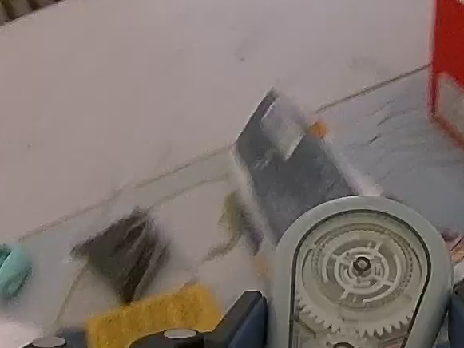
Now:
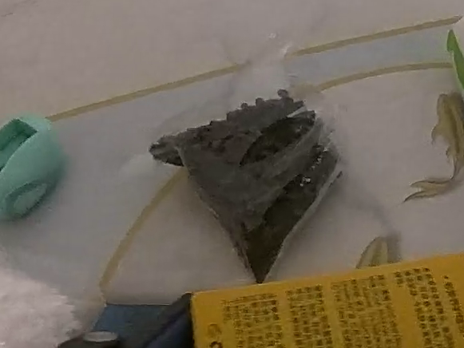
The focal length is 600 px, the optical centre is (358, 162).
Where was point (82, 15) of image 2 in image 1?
[27, 171]
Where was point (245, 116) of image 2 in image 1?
[115, 227]
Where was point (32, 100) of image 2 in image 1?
[7, 229]
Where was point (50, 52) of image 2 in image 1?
[12, 198]
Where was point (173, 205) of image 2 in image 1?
[88, 278]
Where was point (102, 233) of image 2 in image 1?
[54, 298]
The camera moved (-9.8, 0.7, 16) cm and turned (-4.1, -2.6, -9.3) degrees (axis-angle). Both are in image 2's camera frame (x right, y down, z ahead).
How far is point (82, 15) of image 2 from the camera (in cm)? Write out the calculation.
Same point in image 1: (27, 171)
Lens distortion: too large to triangulate
Depth by eye ≈ 24.7 cm
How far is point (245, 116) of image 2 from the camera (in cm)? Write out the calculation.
Same point in image 1: (115, 227)
Lens distortion: too large to triangulate
Depth by eye ≈ 18.7 cm
